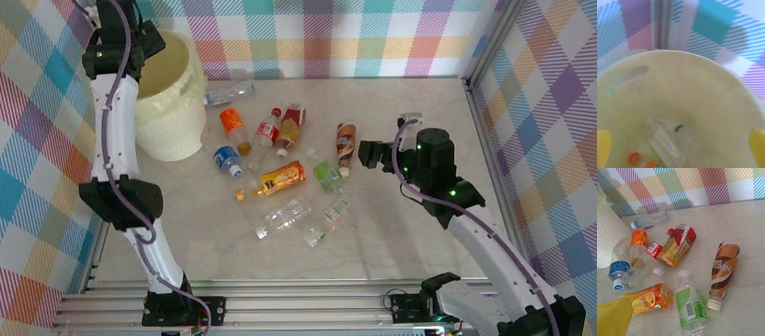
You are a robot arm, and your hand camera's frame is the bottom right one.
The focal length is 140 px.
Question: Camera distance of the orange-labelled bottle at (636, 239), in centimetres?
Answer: The depth is 50.7 cm.

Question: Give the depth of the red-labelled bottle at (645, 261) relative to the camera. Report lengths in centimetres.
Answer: Somewhere near 45.3 cm.

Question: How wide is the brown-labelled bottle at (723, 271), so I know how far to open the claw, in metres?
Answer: Around 0.050 m, I'd say.

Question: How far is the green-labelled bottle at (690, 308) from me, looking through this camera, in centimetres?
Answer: It's 28.7 cm away.

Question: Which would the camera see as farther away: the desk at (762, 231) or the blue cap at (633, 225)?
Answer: The blue cap, by depth.

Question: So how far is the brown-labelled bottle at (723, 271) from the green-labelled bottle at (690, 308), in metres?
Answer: They're about 0.108 m apart.

